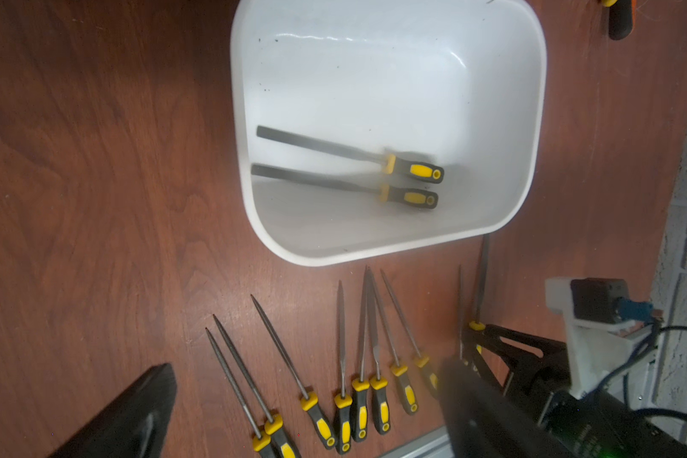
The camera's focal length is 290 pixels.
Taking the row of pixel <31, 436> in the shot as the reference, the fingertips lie above it.
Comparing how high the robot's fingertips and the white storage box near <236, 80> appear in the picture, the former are lower.
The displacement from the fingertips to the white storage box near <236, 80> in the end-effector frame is 3.7 centimeters to the left, 7.7 centimeters up and 9.9 centimeters forward.
